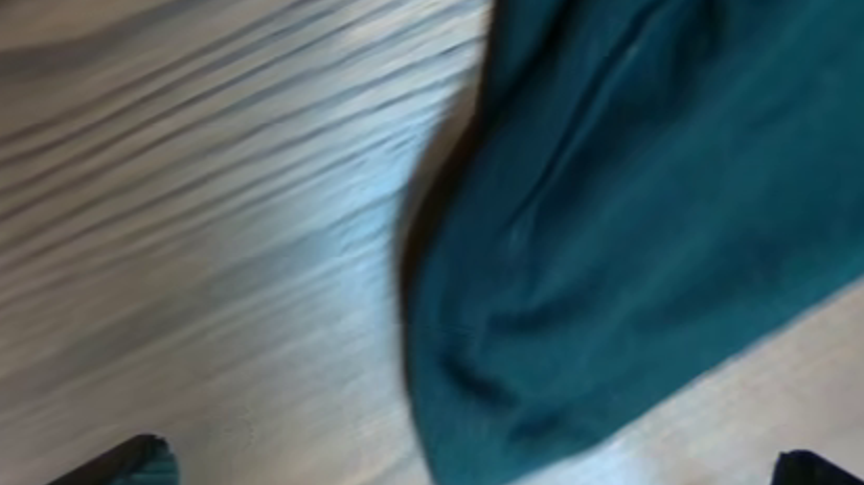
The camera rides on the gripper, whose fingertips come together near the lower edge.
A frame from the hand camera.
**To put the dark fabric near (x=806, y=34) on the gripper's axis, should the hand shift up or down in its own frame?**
It's up in the gripper's frame.

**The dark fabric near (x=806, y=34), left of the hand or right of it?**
Pretty sure it's right.

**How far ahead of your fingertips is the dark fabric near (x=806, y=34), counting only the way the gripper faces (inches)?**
The dark fabric near (x=806, y=34) is 4.0 inches ahead.

